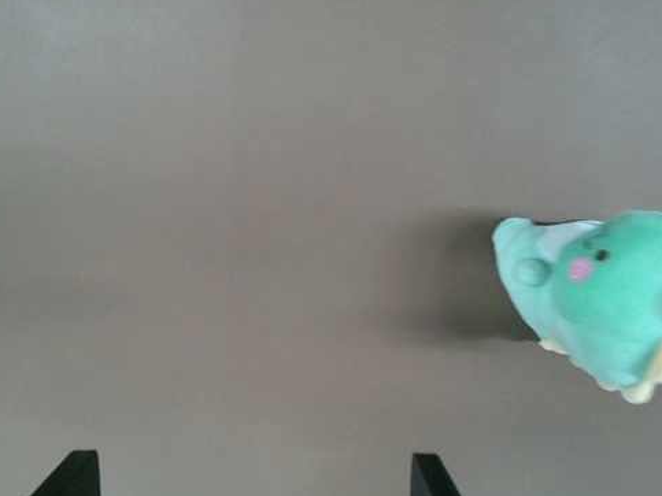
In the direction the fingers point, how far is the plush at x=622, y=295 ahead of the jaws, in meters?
0.178
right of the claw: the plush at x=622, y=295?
Yep.
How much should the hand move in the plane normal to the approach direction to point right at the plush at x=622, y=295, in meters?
right by 0.224, then up by 0.025
